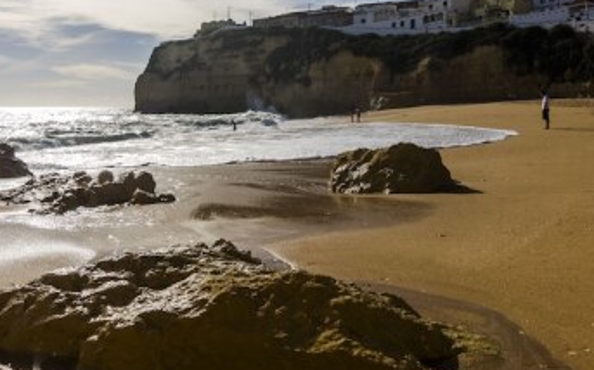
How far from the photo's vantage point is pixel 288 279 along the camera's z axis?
4.58 meters

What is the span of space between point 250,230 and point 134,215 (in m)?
2.55

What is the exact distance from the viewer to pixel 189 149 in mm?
26844

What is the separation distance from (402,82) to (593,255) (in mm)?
58096

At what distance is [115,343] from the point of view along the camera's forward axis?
442 centimetres

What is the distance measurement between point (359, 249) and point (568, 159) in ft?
33.0

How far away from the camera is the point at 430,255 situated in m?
7.24

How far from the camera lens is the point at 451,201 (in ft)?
35.7

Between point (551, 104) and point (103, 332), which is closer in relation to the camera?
point (103, 332)

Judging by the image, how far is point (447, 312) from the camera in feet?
17.7

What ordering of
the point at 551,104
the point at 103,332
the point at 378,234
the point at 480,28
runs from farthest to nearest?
1. the point at 480,28
2. the point at 551,104
3. the point at 378,234
4. the point at 103,332

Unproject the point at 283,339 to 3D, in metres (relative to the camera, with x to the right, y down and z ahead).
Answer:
(-0.09, 1.01, 4.19)

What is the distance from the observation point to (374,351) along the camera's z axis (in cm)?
405

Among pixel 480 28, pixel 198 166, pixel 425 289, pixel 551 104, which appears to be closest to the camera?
pixel 425 289

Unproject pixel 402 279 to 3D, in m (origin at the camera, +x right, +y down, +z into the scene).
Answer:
(1.09, 0.96, 6.39)

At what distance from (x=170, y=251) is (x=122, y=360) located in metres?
1.44

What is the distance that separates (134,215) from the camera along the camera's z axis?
1066cm

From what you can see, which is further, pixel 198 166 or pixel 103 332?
pixel 198 166

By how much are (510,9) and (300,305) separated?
263ft

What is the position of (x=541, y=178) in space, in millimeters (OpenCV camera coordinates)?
(5152, -136, 12830)

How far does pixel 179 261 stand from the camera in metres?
5.49

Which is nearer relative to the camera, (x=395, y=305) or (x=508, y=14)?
(x=395, y=305)

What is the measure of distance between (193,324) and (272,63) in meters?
75.8
